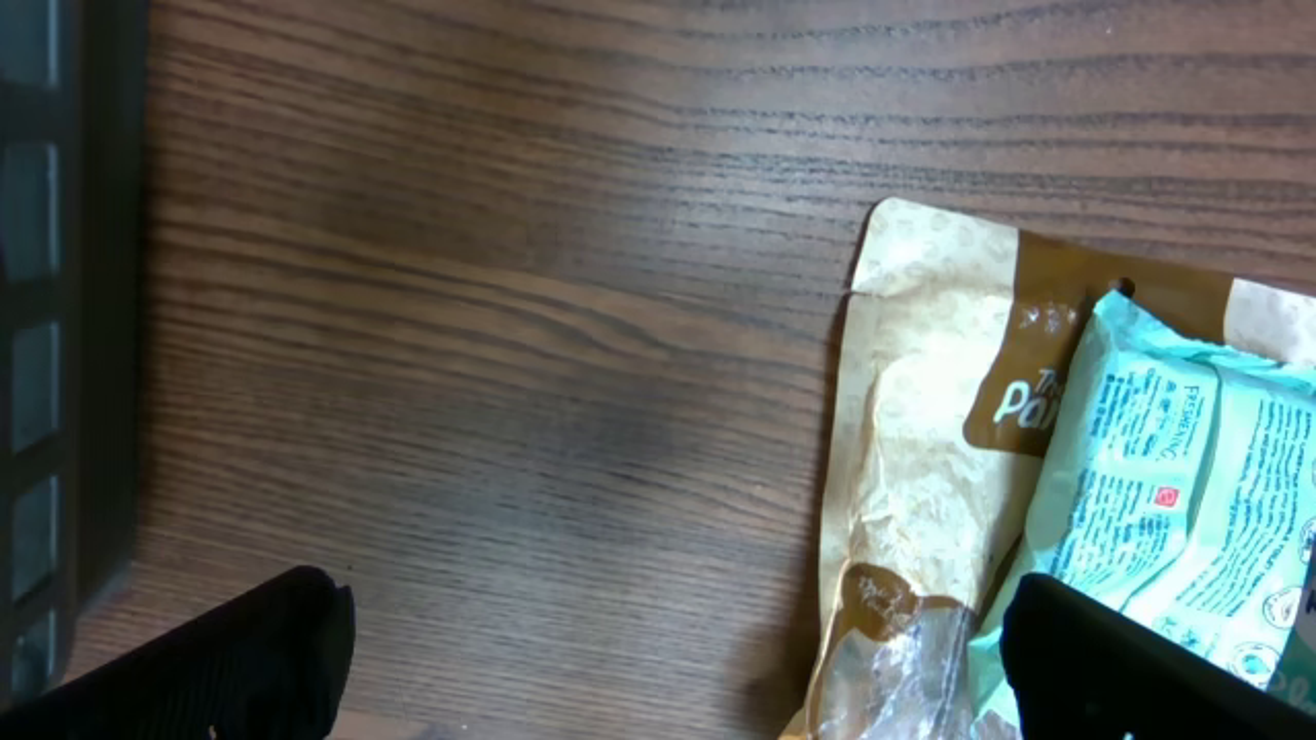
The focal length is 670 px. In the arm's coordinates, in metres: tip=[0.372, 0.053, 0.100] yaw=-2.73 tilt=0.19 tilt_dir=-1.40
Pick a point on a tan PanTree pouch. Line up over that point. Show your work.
Tan PanTree pouch: pixel (975, 294)
Spot straight below the gripper: (640, 388)
Offset right in the picture ≈ 0.094 m
Offset up in the picture ≈ 0.030 m
Picture right, in the arm's axes = (cos(yaw), sin(yaw)) = (cos(-2.73), sin(-2.73)) = (-0.916, -0.400)
Picture up, in the arm's axes = (-sin(yaw), cos(yaw)) = (0.400, -0.916)
Move = offset right × picture right + offset up × picture up = 0.094 × (-0.916, -0.400) + 0.030 × (0.400, -0.916) = (-0.074, -0.065) m
New position = tip + move = (0.372, 0.053) + (-0.074, -0.065) = (0.298, -0.012) m
Distance to move = √((-0.074)² + (-0.065)²) = 0.098 m
Lined up to begin with (within 0.02 m)? 0.098 ≥ 0.02, so no
